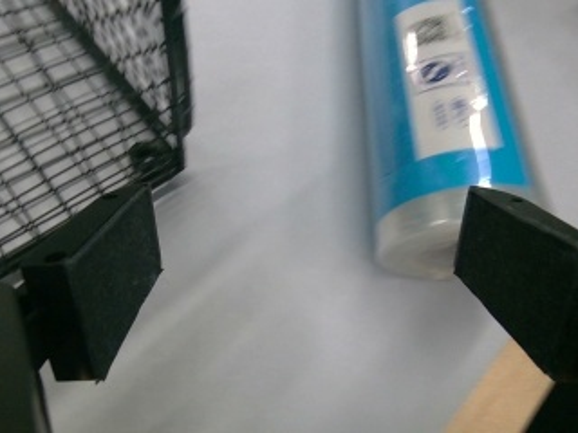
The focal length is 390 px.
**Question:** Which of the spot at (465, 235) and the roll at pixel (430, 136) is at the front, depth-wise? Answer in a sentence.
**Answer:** Between the spot at (465, 235) and the roll at pixel (430, 136), the one more in the foreground is the spot at (465, 235).

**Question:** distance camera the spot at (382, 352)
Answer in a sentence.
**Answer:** The spot at (382, 352) has a depth from the camera of 6.1 inches.

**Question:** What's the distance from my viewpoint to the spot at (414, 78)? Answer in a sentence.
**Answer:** From where the picture was taken, the spot at (414, 78) is about 5.9 inches away.

